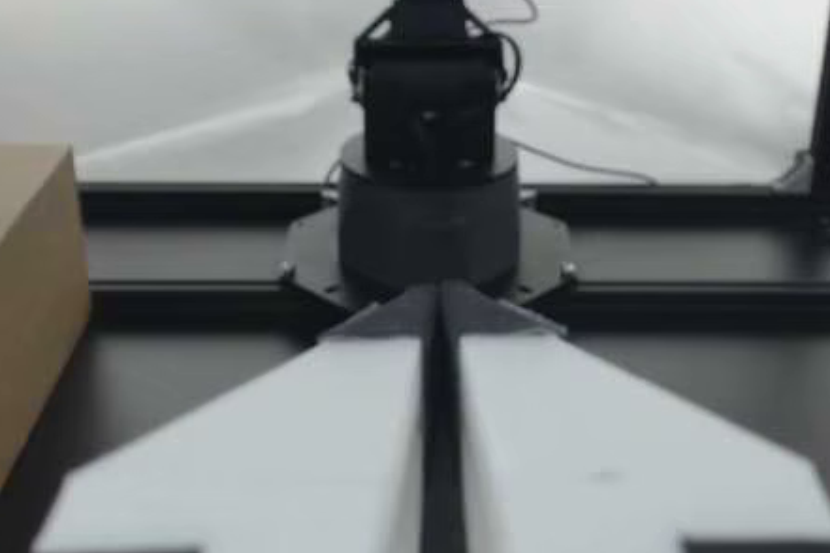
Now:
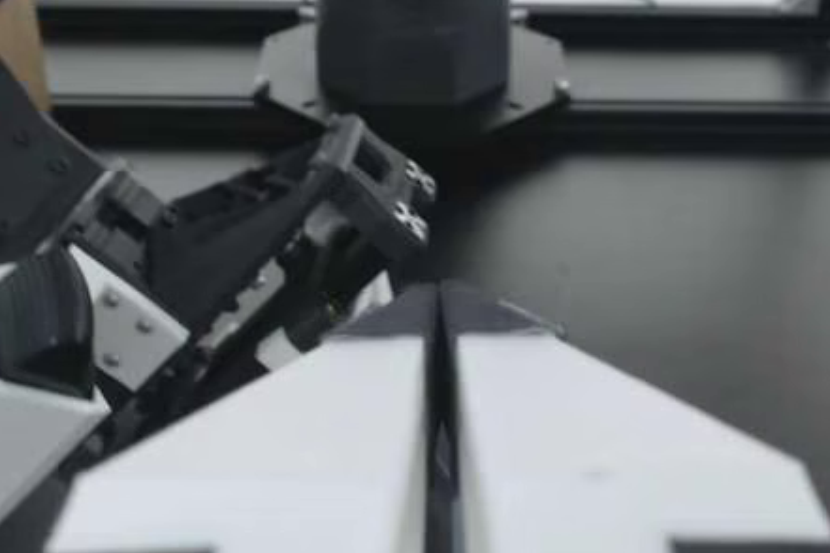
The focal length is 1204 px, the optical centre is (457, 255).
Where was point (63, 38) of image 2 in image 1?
[98, 222]
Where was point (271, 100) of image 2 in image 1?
[297, 285]
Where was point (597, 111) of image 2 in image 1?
[603, 293]
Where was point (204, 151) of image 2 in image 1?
[233, 334]
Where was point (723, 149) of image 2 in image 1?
[724, 328]
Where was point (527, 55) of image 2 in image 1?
[536, 237]
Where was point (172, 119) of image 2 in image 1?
[203, 303]
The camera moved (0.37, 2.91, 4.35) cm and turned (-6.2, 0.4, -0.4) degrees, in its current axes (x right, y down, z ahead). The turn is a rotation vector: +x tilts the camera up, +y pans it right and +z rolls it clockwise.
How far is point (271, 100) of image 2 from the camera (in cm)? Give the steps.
In image 1: (297, 285)
Lens distortion: small
Corrected for the turn = (297, 285) rotated by (6.2, -0.4, 0.4) degrees = (288, 153)
Parallax in y = 153 - 100 = 53 px
Pixels from centre = 153 - 255 = -102 px
Depth = (focal length * move down - pixels from centre * move ahead) / parallax = (1204 * 2.91 - (-102) * 4.35) / 53 = (3503.64 - (-443.7)) / 53 = 3947.34 / 53 = 74.5 cm
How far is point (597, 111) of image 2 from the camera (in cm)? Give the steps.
In image 1: (603, 293)
Lens distortion: small
Corrected for the turn = (603, 293) rotated by (6.2, -0.4, 0.4) degrees = (595, 164)
Parallax in y = 164 - 111 = 53 px
Pixels from centre = 164 - 255 = -91 px
Depth = (focal length * move down - pixels from centre * move ahead) / parallax = (1204 * 2.91 - (-91) * 4.35) / 53 = (3503.64 - (-395.85)) / 53 = 3899.49 / 53 = 73.6 cm
